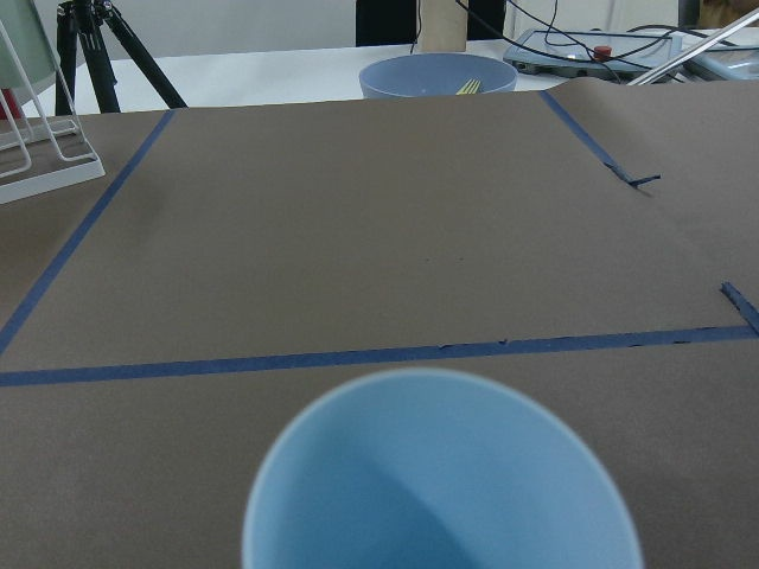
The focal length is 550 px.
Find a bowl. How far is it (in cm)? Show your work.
Position in the image: (420, 74)
Opposite edges: (359, 77), (516, 71)
Size in the image = √((516 − 359)² + (77 − 71)²) = 157 px
Actual size ≈ 19.7 cm
Distance = focal length × actual size ÷ size in the image = 550 × 19.7 ÷ 157 = 69.0 cm
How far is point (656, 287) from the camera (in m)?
0.315
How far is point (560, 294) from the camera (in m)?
0.312
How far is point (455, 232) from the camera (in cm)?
37.0
